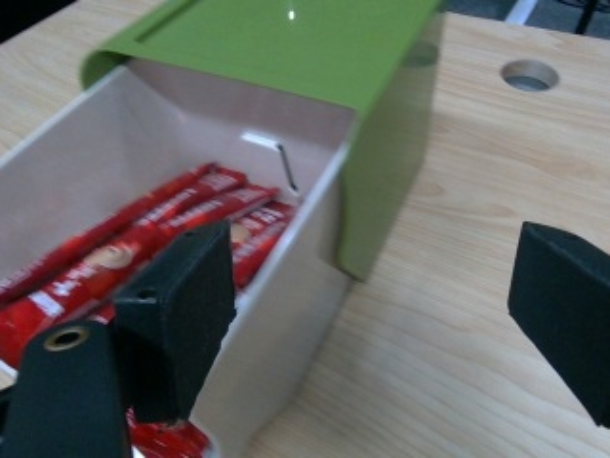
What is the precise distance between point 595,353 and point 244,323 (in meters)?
0.093

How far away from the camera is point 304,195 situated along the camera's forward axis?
0.808 feet

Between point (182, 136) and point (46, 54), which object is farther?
point (46, 54)

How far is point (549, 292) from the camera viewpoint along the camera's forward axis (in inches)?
3.25

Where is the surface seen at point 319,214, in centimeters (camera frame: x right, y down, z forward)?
(0.6, -0.5, 15.3)

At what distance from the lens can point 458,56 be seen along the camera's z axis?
0.392m

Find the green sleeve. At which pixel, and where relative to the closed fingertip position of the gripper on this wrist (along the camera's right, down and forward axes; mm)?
[279,42], offset (-28, -94, 84)

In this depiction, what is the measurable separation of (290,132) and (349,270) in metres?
0.075

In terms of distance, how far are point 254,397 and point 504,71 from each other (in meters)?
0.363

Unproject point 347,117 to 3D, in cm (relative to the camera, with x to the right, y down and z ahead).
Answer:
(1.9, -4.9, 18.0)

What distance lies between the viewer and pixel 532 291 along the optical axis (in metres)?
0.088

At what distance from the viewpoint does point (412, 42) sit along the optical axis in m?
0.184

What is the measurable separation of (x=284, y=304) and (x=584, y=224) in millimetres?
220

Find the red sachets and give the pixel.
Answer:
[126, 254]

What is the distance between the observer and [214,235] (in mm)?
90

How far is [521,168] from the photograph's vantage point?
29.6 cm

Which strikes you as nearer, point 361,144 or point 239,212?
point 361,144

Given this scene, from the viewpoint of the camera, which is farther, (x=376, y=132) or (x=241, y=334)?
(x=376, y=132)

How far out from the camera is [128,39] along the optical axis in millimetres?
206
